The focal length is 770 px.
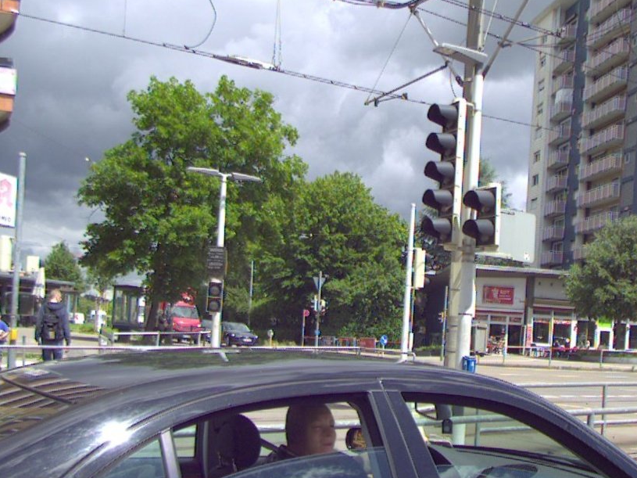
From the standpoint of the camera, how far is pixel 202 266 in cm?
1434

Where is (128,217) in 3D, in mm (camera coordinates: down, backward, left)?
(-812, -33282, 8070)

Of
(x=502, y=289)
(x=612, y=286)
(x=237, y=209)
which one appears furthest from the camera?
(x=502, y=289)

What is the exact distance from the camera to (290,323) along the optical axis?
68487 mm

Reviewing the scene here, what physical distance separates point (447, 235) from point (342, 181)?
57631 millimetres

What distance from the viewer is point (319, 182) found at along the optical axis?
215 feet

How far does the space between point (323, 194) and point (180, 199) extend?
36634mm

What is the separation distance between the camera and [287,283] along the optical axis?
210ft

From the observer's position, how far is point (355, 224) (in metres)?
64.1

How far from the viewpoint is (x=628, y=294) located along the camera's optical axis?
4750 centimetres

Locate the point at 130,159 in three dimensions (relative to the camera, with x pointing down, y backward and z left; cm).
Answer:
(-287, -3004, 716)

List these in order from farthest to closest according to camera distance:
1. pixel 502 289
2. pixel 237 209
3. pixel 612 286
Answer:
pixel 502 289 → pixel 612 286 → pixel 237 209

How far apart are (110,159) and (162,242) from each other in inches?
138

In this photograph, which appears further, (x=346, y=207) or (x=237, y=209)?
(x=346, y=207)

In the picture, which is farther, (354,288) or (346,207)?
(346,207)

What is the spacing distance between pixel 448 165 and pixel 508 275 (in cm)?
5299

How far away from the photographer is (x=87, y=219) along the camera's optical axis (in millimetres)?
32842

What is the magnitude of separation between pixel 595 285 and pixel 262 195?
2622 centimetres

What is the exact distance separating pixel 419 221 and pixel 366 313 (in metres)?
52.2

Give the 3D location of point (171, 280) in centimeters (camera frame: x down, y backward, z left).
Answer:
(177, -3347, 634)

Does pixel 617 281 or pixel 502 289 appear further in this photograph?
pixel 502 289

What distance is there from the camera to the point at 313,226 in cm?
6829

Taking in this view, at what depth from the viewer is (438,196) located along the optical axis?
24.7ft
